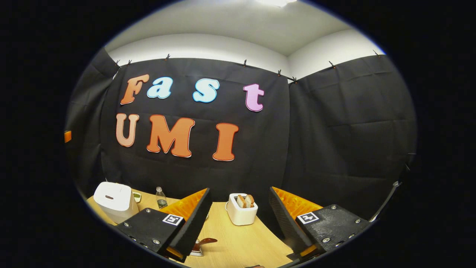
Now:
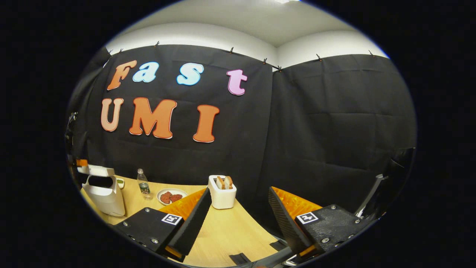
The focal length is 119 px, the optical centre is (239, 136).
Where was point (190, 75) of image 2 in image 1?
[206, 92]
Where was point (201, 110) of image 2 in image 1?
[220, 129]
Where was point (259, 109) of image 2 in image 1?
[278, 125]
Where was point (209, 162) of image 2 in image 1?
[230, 180]
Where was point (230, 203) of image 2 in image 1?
[250, 220]
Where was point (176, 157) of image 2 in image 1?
[195, 175]
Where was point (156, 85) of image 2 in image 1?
[171, 102]
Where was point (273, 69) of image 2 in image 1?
[289, 81]
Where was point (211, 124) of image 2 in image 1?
[231, 142]
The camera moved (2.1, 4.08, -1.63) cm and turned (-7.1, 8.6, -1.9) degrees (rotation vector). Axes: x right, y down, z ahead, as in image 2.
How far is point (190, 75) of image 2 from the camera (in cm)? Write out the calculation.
In image 1: (206, 92)
Lens distortion: too large to triangulate
Depth by eye ≈ 74.5 cm
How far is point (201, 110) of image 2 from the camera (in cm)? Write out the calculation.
In image 1: (220, 129)
Lens distortion: too large to triangulate
Depth by eye ≈ 82.6 cm
